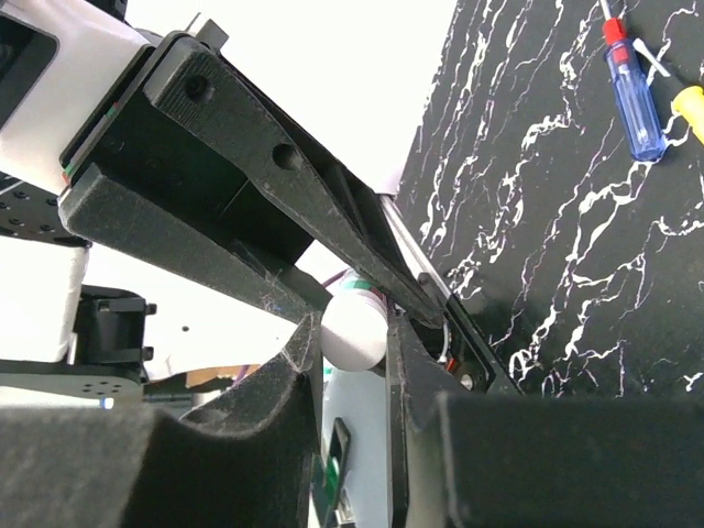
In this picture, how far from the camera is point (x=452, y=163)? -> roughly 60.1 cm
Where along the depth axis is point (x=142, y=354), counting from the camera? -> roughly 45.7 cm
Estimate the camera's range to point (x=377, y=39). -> roughly 66.2 cm
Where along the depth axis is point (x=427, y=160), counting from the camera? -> roughly 66.5 cm
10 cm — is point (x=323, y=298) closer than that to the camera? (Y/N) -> N
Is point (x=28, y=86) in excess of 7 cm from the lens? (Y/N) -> Y
